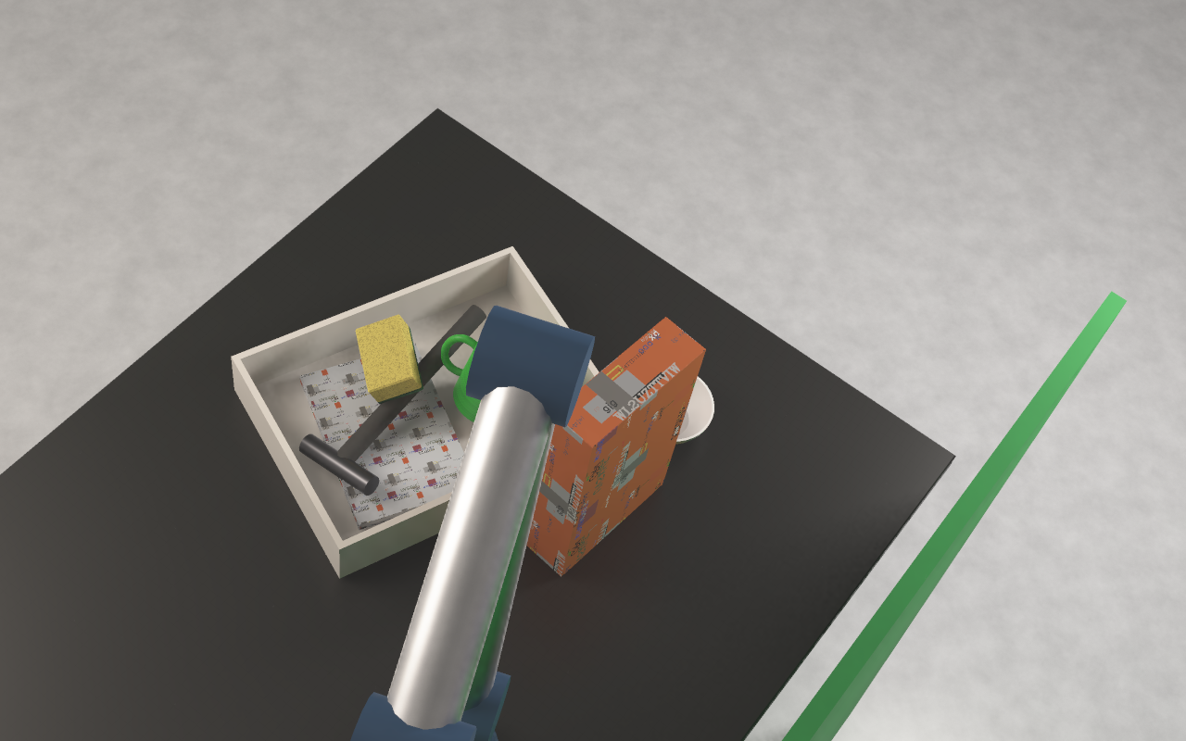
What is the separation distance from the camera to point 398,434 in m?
2.063

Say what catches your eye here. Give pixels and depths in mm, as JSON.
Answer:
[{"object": "book", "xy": [397, 454], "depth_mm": 2047}, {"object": "hammer", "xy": [383, 417], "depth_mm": 2033}]

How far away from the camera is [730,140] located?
353.7 cm

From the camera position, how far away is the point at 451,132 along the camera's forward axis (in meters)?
2.372

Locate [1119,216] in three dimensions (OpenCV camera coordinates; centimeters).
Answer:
(114.0, -33.4, 355.6)

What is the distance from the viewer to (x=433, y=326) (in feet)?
7.143

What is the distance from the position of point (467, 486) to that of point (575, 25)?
8.278 ft

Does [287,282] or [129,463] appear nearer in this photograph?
[129,463]

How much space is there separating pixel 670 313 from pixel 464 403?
343 mm

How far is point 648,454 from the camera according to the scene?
1.939 meters

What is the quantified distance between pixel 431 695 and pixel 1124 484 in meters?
2.225

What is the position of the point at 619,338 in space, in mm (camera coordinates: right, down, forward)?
(35, -43, 2208)

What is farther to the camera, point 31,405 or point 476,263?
point 31,405

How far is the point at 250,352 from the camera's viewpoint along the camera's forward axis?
6.674ft

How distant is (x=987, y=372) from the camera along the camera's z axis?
327.7cm

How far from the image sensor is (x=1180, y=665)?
9.730ft

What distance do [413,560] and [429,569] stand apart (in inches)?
27.39

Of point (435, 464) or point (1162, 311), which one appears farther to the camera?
point (1162, 311)
